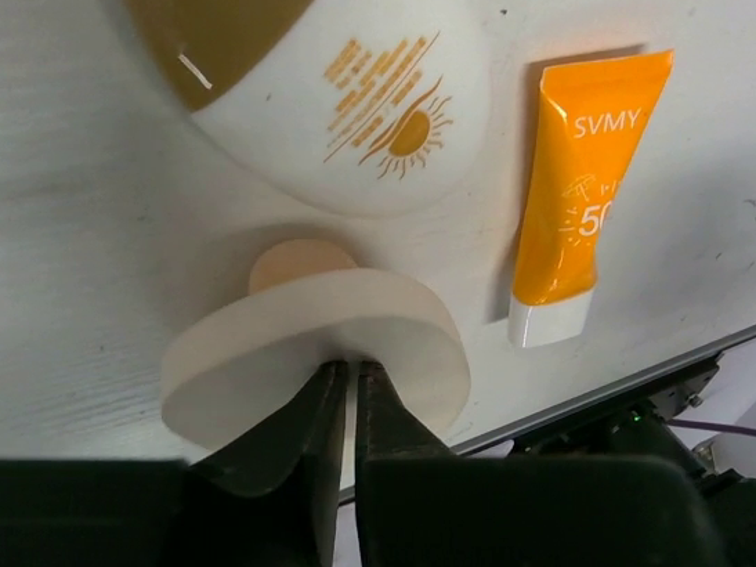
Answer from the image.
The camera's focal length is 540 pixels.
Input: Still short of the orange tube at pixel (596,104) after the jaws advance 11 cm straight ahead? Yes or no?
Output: no
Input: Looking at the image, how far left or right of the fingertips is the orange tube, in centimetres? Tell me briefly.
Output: Something like 7.1 cm right.
